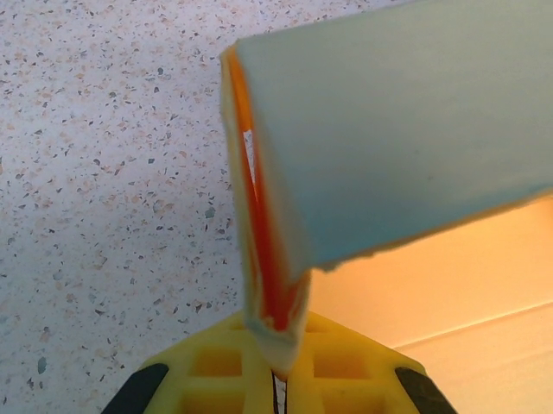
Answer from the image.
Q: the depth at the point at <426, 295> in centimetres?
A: Approximately 12.8 centimeters
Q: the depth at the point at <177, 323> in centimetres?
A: Approximately 13.1 centimeters
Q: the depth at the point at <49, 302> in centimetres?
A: Approximately 13.4 centimeters
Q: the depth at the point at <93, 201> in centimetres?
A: Approximately 14.9 centimeters
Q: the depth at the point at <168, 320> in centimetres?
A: Approximately 13.1 centimeters
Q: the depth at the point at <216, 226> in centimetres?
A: Approximately 14.4 centimeters
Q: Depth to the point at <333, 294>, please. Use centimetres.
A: Approximately 12.9 centimeters
